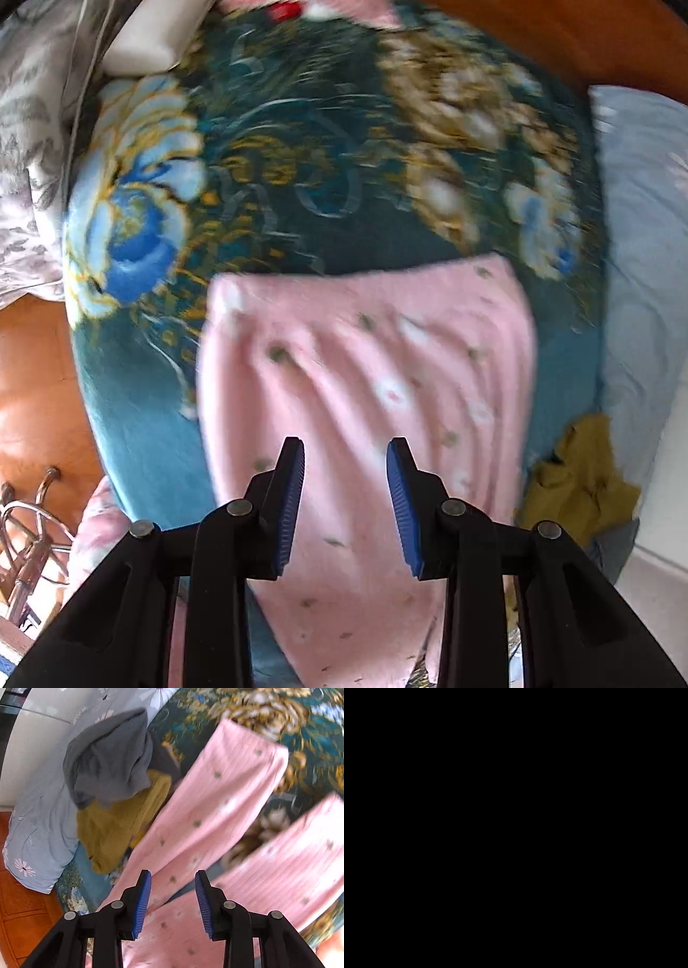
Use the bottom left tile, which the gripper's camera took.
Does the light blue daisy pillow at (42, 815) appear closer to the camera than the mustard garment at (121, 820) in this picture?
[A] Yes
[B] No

B

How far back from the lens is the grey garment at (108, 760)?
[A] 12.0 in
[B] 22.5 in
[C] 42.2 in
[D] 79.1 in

A

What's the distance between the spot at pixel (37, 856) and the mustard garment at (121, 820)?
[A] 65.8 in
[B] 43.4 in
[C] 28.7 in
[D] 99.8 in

C

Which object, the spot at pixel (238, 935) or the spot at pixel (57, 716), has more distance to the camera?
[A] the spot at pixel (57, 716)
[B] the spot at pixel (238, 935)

A

